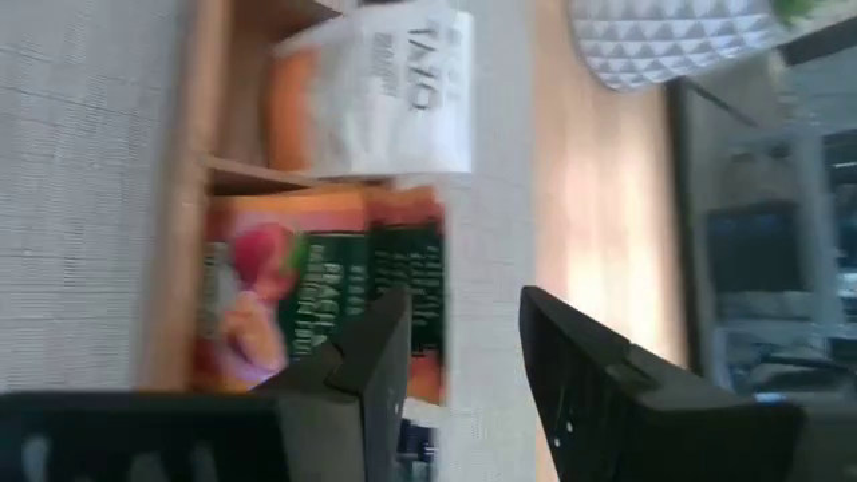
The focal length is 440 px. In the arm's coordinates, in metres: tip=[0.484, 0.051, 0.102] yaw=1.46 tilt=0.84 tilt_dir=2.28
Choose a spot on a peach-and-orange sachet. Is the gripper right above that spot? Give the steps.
Peach-and-orange sachet: at (322, 293)
Spot straight below the gripper: (302, 323)
Offset right in the image ≈ -0.018 m, after correcting for the viewing angle (in raw pixels, the point is right of the landing spot)
Offset up in the image ≈ 0.008 m
Image right, in the arm's axes = (cos(yaw), sin(yaw)) = (cos(1.46), sin(1.46)) = (0.111, 0.994)
Image up, in the arm's axes = (-sin(yaw), cos(yaw)) = (-0.994, 0.111)
Move = offset right × image right + offset up × image up = -0.018 × (0.111, 0.994) + 0.008 × (-0.994, 0.111) = (-0.010, -0.017) m
Target = tip + move = (0.484, 0.051) + (-0.010, -0.017) = (0.474, 0.034) m
Length of the move = √((-0.010)² + (-0.017)²) = 0.01972 m
Lined up (within 0.02 m)? 0.01972 < 0.02, so yes
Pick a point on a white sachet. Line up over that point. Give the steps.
White sachet: at (401, 97)
Spot straight below the gripper: (302, 323)
Offset right in the image ≈ 0.010 m
Offset up in the image ≈ 0.087 m
Image right, in the arm's axes = (cos(yaw), sin(yaw)) = (cos(1.46), sin(1.46)) = (0.111, 0.994)
Image up, in the arm's axes = (-sin(yaw), cos(yaw)) = (-0.994, 0.111)
Move = offset right × image right + offset up × image up = 0.010 × (0.111, 0.994) + 0.087 × (-0.994, 0.111) = (-0.085, 0.020) m
Target = tip + move = (0.484, 0.051) + (-0.085, 0.020) = (0.399, 0.071) m
Length of the move = √((-0.085)² + 0.020²) = 0.087 m
Lined up before moving (within 0.02 m)? 0.087 ≥ 0.02, so no
